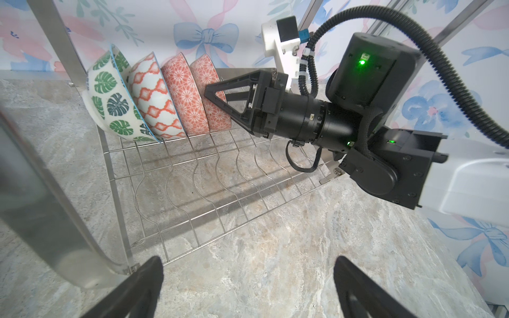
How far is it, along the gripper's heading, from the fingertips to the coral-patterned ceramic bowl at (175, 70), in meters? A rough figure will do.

0.20 meters

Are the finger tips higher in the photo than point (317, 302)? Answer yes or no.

yes

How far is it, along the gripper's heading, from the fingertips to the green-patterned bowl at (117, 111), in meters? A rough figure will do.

0.15 meters

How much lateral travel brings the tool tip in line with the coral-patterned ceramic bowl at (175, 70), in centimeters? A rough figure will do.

9 centimeters left

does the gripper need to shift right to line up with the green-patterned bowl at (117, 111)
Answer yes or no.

no

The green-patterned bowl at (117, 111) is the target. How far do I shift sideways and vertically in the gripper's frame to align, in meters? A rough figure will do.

0.15 meters left, then 0.05 meters up

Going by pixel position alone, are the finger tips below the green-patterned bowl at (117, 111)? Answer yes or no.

yes

